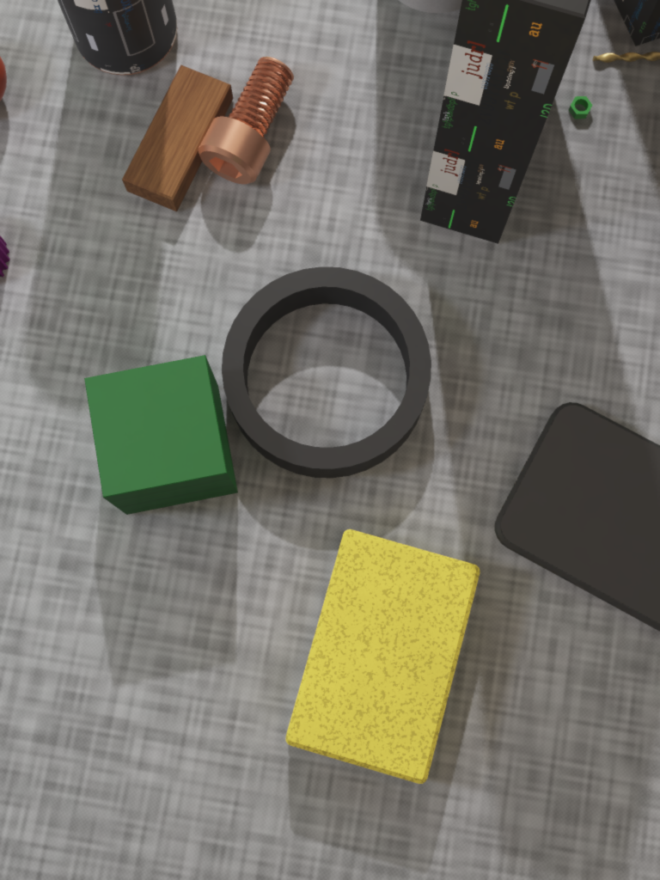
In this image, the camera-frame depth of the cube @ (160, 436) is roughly 452 mm.
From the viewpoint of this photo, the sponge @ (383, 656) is 458 mm away.
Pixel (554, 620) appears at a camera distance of 487 mm.
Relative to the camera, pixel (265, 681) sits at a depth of 482 mm.
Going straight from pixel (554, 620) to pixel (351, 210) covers 220 mm.
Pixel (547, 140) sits 536 mm from the camera.
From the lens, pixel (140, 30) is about 509 mm away.
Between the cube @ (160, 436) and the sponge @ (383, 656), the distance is 134 mm.
